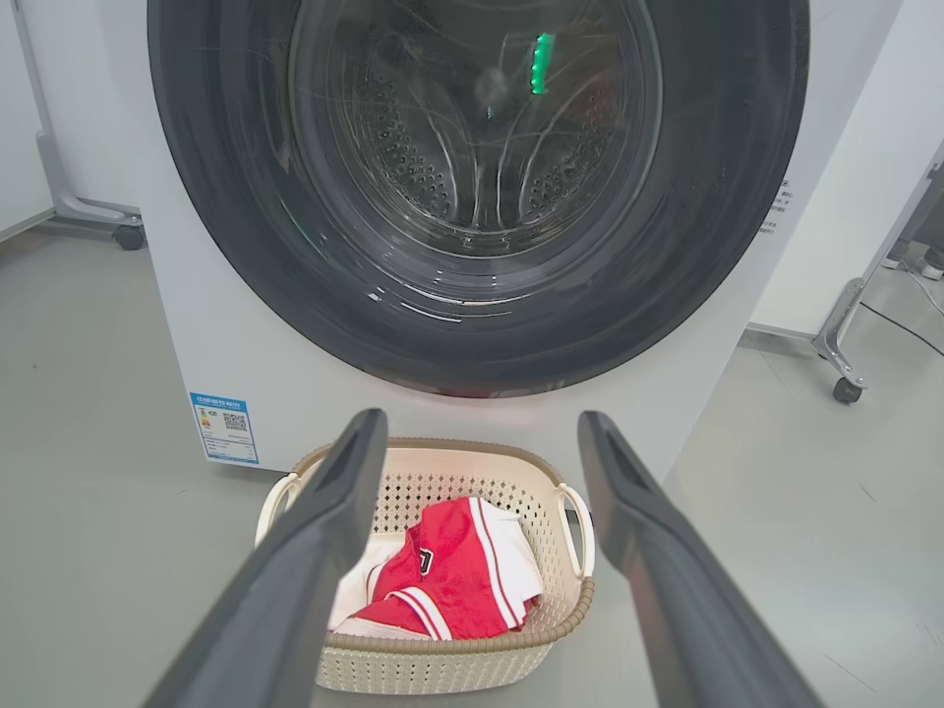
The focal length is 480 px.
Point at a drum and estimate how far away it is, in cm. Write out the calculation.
Pixel: (398, 162)
Edges: (306, 126), (642, 133)
Size in the image = √((642 − 306)² + (133 − 126)²) = 336 px
Actual size ≈ 27.7 cm
Depth = focal length × actual size ÷ size in the image = 480 × 27.7 ÷ 336 = 39.6 cm
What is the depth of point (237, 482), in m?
0.565
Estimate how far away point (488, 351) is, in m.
0.459
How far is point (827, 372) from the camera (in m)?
1.088
